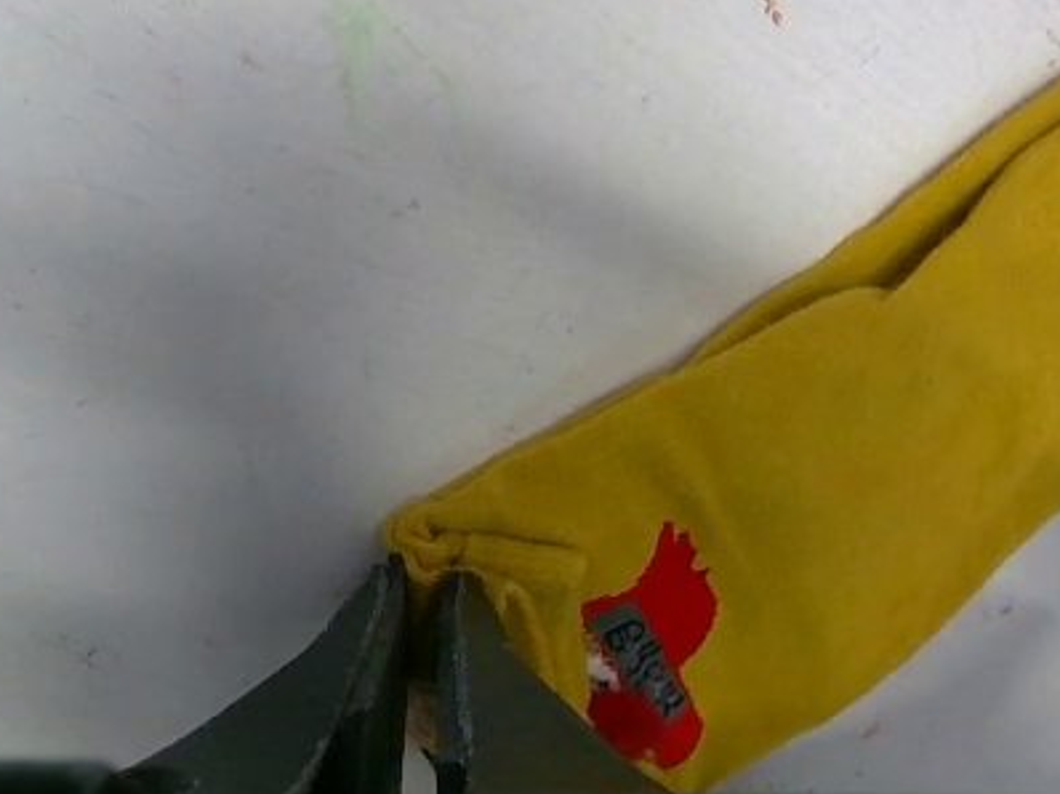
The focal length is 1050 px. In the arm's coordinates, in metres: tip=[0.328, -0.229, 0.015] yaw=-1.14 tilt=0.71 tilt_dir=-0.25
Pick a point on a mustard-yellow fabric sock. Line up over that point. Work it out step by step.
Mustard-yellow fabric sock: at (728, 547)
Spot straight below the gripper: (405, 572)
Gap right in the picture ≈ 0.052 m
Gap up in the picture ≈ -0.002 m
Picture right, in the arm's axes = (cos(yaw), sin(yaw)) = (cos(-1.14), sin(-1.14)) = (0.418, -0.909)
Picture up, in the arm's axes = (-sin(yaw), cos(yaw)) = (0.909, 0.418)
Move = gap right * picture right + gap up * picture up = 0.052 * (0.418, -0.909) + (-0.002) * (0.909, 0.418) = (0.020, -0.048) m
New position = tip + move = (0.328, -0.229) + (0.020, -0.048) = (0.348, -0.277) m
Length of the move = sqrt(0.020^2 + (-0.048)^2) = 0.052 m
Lined up before the move (within 0.02 m)? 0.052 >= 0.02, so no
